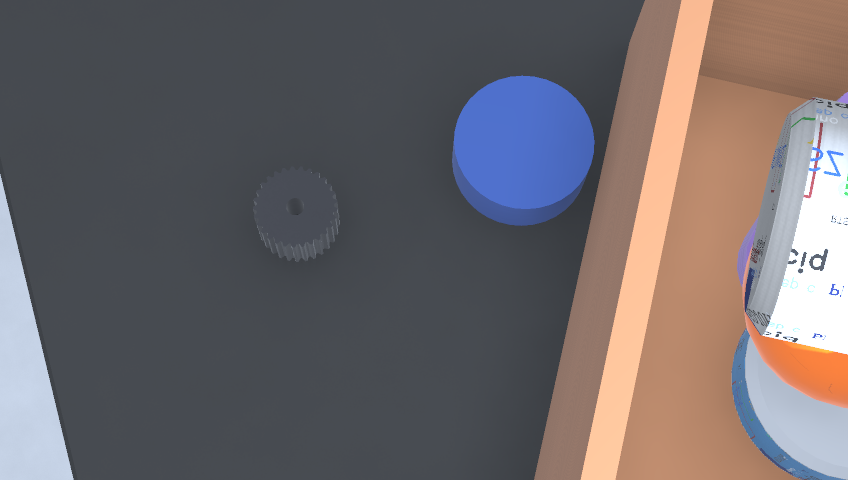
Q: Please tell me the depth of the gear at (x=290, y=202) as seen from the camera.
A) 27.1 cm B) 100.3 cm C) 64.8 cm D) 41.9 cm
A: C
Q: Measure how far the cylinder at (x=522, y=150) and the gear at (x=290, y=202) are from each other.
A) 19.9 cm B) 9.9 cm
A: B
Q: Where along the depth axis is the cylinder at (x=522, y=150), counting from the camera?
A) 65.0 cm B) 42.6 cm
A: A
Q: what depth is the spot at (x=636, y=405) at
A) 128.2 cm B) 64.5 cm C) 254.7 cm
A: B
Q: What's the camera depth reading for the spot at (x=279, y=221)?
A) 130.4 cm B) 265.0 cm C) 31.6 cm D) 64.2 cm
A: D
Q: Estimate how far from the lens the spot at (x=463, y=465) is.
A) 20.5 cm B) 43.8 cm C) 64.1 cm D) 30.0 cm
A: C
